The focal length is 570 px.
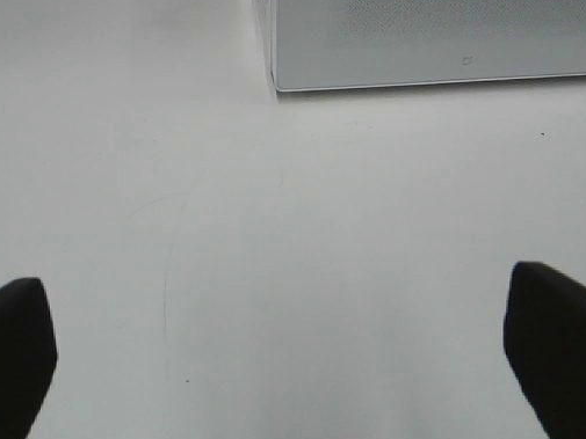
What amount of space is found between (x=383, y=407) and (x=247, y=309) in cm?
10.9

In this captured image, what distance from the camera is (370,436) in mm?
353

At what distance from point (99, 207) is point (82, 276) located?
63 millimetres

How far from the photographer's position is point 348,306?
40.5 centimetres

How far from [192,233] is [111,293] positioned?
7.3cm

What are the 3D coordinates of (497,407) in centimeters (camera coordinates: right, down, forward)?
(12.5, 11.4, 36.5)

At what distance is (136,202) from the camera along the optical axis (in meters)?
0.459

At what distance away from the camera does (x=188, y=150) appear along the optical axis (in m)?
0.496

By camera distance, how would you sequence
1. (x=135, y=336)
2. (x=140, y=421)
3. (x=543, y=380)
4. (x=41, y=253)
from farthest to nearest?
1. (x=41, y=253)
2. (x=135, y=336)
3. (x=140, y=421)
4. (x=543, y=380)

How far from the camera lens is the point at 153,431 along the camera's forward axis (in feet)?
1.158

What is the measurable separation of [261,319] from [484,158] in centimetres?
24.1

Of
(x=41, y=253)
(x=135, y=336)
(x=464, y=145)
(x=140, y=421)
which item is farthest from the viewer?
(x=464, y=145)

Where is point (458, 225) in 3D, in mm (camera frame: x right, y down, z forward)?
(128, 4, 449)

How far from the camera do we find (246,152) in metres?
0.494

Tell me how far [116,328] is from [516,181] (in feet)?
1.089

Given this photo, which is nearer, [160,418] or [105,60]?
[160,418]

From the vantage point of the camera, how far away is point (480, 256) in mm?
431

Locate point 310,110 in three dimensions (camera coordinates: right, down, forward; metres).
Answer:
(0.016, -0.101, 0.527)

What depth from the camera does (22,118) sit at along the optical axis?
20.37 inches

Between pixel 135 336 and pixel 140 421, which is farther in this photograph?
pixel 135 336

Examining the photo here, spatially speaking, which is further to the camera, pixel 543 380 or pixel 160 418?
pixel 160 418

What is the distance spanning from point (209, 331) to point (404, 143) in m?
0.238

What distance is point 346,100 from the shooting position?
0.537 metres
